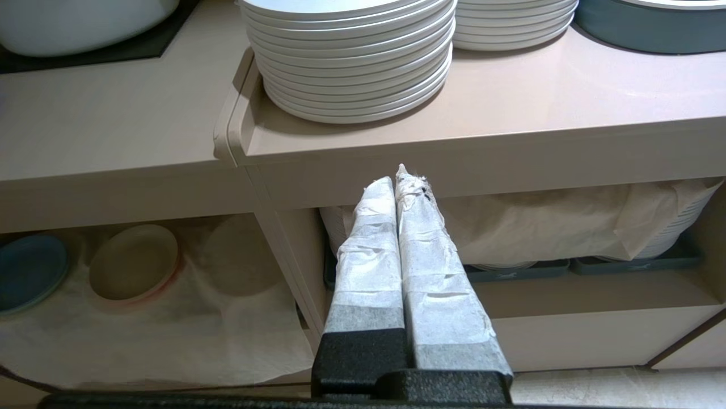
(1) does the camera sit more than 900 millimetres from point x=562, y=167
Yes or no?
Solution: no
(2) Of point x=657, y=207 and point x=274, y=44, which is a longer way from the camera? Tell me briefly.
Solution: Point x=657, y=207 sits farther back.
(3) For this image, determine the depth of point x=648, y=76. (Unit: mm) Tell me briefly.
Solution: Roughly 422 millimetres from the viewpoint.
